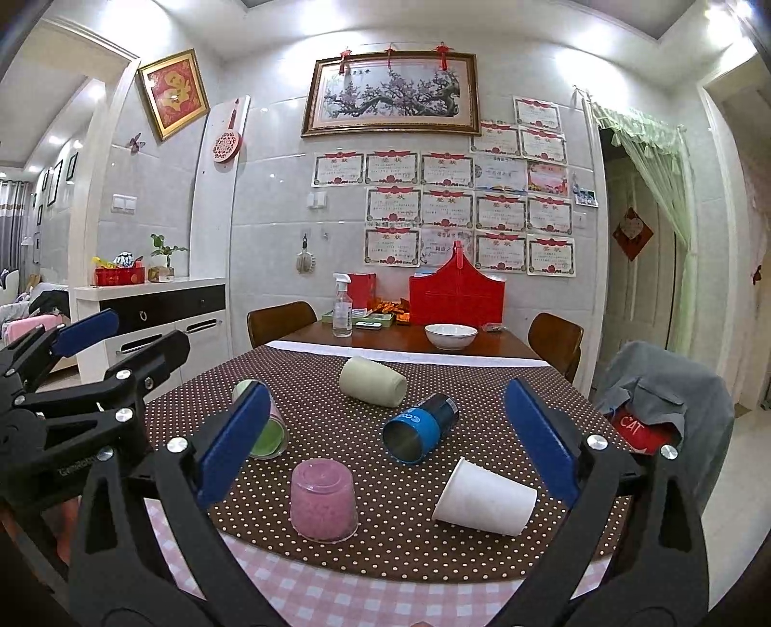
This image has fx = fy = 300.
Q: If the picture were flipped upside down, would the pale green cup at (372,382) be below the white paper cup at (484,498)?
A: Yes
Q: Listing the white paper cup at (484,498) and the spray bottle at (342,314) by position from left to right, someone accidentally reversed the order. Which ended up last, the spray bottle at (342,314) or the white paper cup at (484,498)?
A: The spray bottle
Q: Cropping away the lower part of the picture bit by bit, which of the spray bottle at (342,314) or the pink cup at (324,506) is the last to remain?
A: The spray bottle
